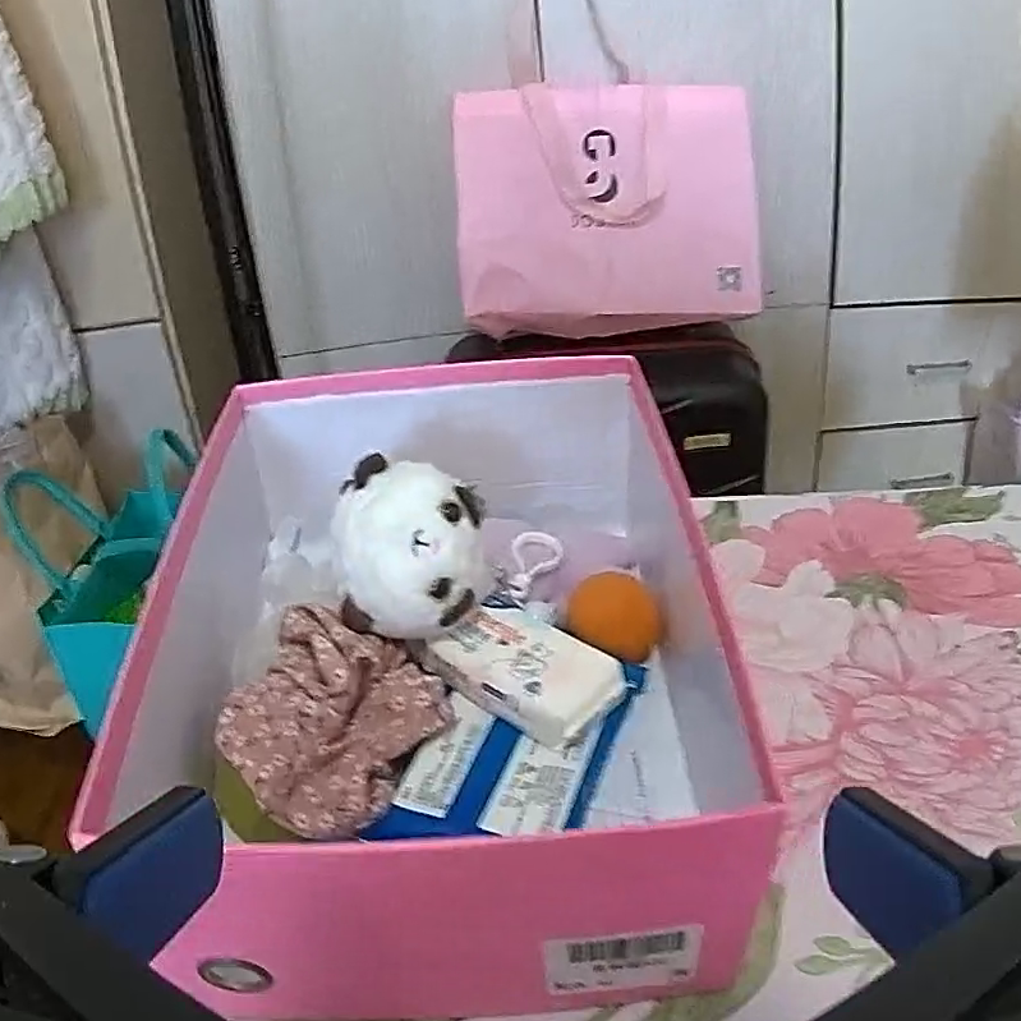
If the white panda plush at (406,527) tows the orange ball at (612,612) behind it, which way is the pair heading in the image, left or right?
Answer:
left
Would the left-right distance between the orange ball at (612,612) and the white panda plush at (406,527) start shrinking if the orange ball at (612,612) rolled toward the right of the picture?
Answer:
no
